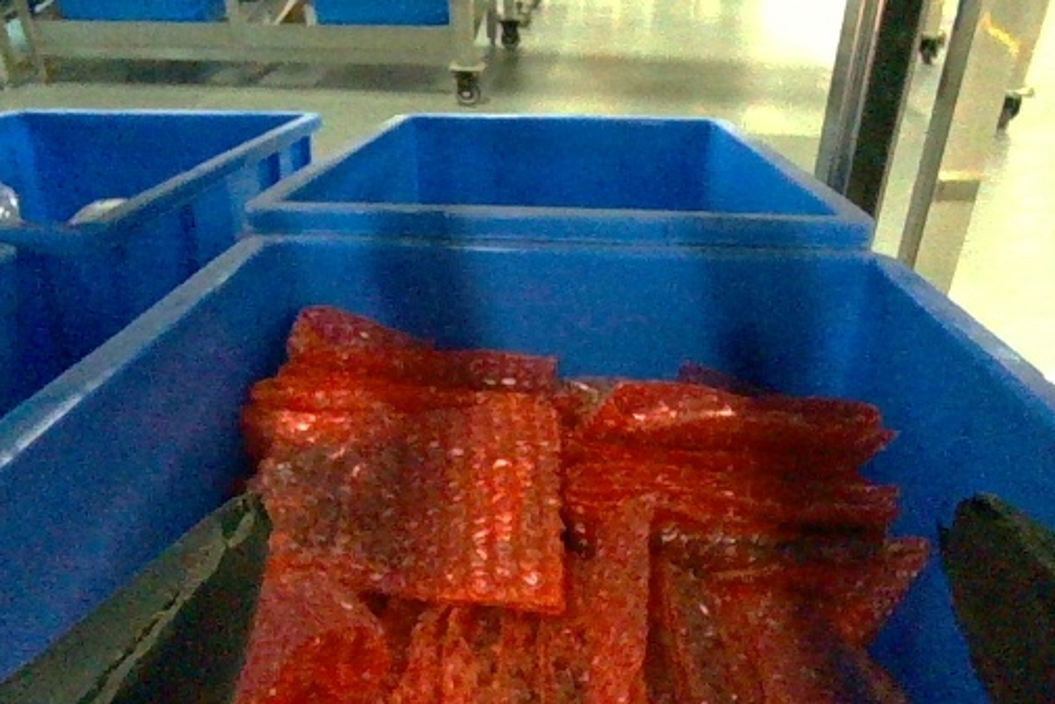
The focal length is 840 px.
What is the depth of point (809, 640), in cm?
32.2
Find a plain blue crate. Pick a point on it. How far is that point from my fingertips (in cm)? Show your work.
Where the fingertips would meet: pixel (599, 523), depth ≈ 10.1 cm
Plain blue crate: pixel (673, 182), depth ≈ 91.8 cm
Ahead = object depth - fingertip depth = 91.8 - 10.1 = 81.7 cm
Right of the fingertips ≈ 15.4 cm
Down from the fingertips ≈ -18.7 cm
Total distance = sqrt(ahead^2 + right^2 + down^2) = sqrt(81.7^2 + 15.4^2 + (-18.7)^2) = 85.2 cm
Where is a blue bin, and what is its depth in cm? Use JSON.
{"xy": [47, 512], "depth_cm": 25.7}
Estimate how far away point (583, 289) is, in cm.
47.0
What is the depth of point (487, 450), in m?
0.371
